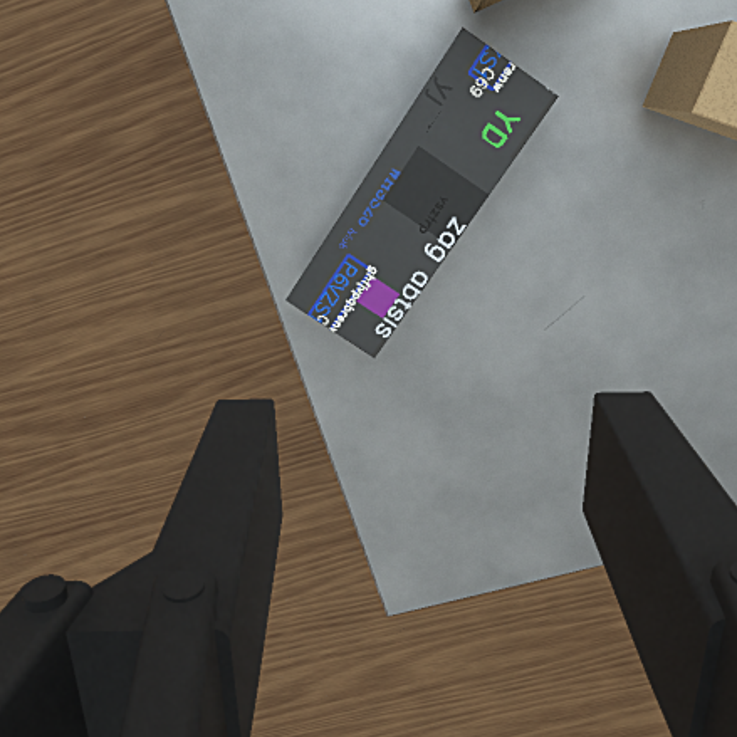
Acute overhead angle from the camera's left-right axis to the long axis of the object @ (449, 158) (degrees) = 57
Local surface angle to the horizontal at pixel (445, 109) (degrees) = 0
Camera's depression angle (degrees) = 71
